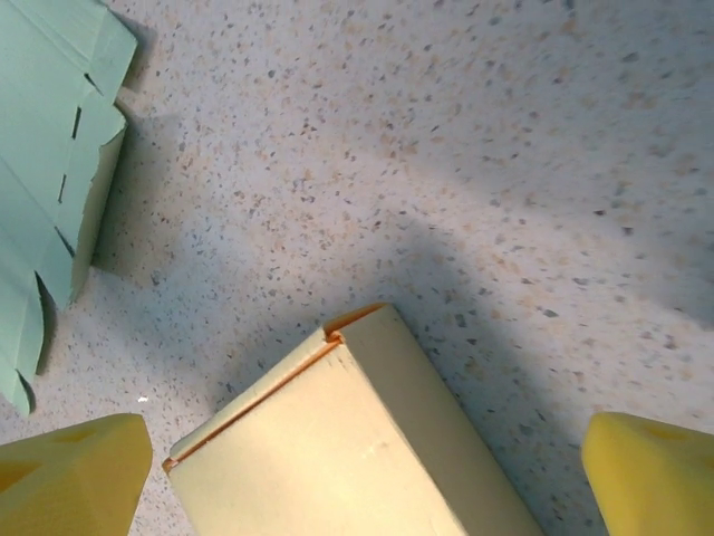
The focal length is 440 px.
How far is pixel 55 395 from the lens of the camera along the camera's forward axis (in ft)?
1.032

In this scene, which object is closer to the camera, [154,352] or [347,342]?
[347,342]

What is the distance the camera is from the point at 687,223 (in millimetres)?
111

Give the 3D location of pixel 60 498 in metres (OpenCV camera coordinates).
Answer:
(-0.047, 0.036, 0.068)

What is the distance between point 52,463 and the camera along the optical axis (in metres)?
0.069

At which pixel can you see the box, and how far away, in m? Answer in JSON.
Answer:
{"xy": [357, 446], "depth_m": 0.125}

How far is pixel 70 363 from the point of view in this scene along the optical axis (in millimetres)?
295

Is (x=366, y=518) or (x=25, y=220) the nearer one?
(x=366, y=518)

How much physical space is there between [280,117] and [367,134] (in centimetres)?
4.2

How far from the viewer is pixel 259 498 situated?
0.146 metres

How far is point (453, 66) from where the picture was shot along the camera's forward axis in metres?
0.137

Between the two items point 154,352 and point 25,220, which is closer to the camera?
point 154,352

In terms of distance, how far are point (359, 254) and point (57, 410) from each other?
28.8cm

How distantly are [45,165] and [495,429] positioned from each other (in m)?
0.308

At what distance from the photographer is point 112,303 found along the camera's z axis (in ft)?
0.847

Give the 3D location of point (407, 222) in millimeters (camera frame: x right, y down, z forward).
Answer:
(17, -17, 152)

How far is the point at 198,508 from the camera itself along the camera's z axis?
163mm

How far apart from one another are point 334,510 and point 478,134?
0.405ft
